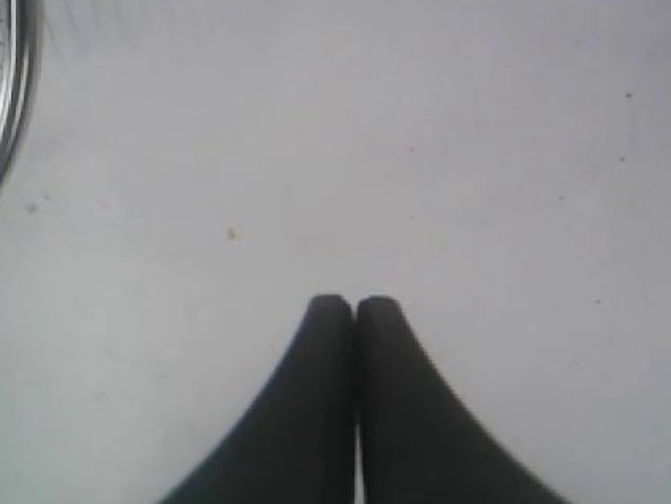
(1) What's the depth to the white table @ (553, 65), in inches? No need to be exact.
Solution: About 8 inches
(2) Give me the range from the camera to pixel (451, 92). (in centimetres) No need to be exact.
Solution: About 21 centimetres
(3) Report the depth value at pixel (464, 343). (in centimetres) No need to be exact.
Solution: About 24 centimetres
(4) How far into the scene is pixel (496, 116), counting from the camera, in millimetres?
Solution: About 212 millimetres
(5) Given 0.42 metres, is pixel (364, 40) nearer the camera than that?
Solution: Yes
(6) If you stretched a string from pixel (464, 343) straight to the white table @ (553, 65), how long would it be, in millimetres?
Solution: About 89 millimetres
